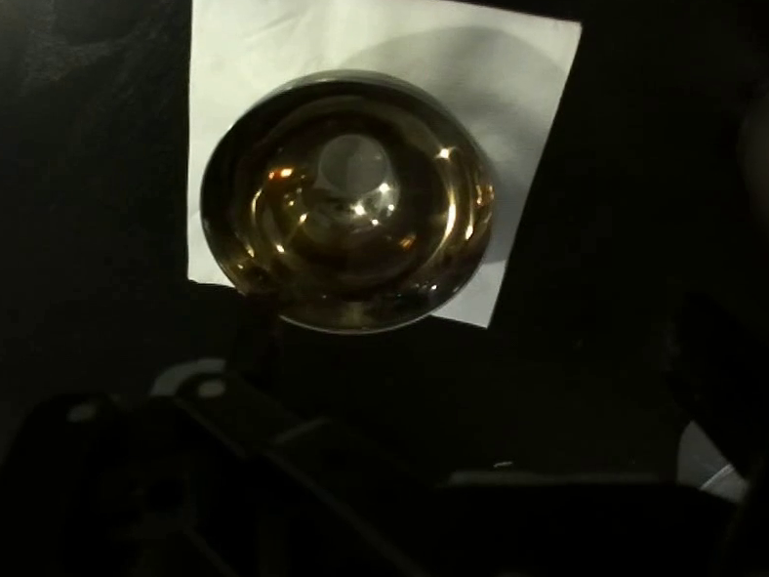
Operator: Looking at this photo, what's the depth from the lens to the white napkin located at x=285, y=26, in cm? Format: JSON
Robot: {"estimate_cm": 31.3}
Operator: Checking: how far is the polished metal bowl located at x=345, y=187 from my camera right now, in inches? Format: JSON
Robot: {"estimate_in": 13.1}
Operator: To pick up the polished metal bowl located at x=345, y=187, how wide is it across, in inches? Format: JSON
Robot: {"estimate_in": 4.5}
